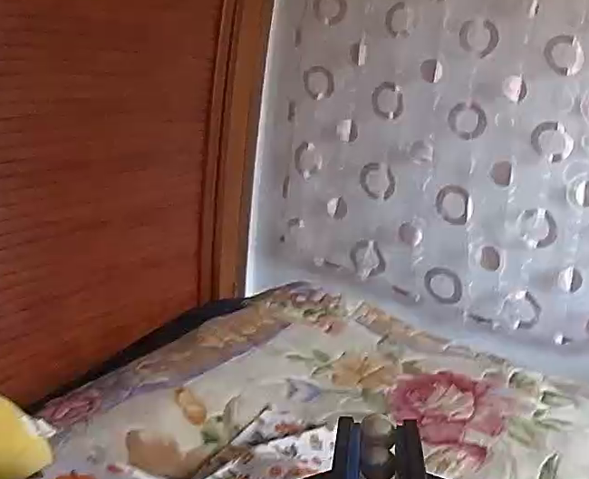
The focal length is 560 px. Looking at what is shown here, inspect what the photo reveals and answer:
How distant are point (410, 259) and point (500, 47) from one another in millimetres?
899

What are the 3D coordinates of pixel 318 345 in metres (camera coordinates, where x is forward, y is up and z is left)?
(1.321, -0.252, -0.056)

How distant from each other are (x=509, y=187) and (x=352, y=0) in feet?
3.221

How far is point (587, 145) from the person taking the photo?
175.6 centimetres

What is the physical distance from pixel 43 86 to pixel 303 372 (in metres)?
0.799

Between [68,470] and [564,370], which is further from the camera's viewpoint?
[564,370]

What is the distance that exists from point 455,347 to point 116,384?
85.4cm

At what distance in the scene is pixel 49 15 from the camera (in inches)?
34.89

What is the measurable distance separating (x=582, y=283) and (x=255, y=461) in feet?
4.986

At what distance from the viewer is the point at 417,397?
1.151m

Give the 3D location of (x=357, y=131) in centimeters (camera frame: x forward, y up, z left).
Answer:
(221.1, 43.3, -24.5)

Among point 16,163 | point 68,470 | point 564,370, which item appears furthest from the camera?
point 564,370

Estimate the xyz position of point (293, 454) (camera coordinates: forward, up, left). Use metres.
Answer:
(0.900, -0.361, 0.009)

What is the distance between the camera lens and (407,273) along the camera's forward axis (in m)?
2.207

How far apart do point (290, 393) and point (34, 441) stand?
1.928ft

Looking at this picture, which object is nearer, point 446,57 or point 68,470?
point 68,470

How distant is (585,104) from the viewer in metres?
1.736

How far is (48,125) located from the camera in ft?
3.139

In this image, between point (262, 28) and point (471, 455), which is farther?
point (262, 28)

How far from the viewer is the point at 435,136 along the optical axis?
2.051 m

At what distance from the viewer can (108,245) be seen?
3.803ft

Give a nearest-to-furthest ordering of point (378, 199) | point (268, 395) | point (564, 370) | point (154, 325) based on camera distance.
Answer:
point (268, 395) → point (154, 325) → point (564, 370) → point (378, 199)

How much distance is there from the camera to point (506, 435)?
1.019 meters
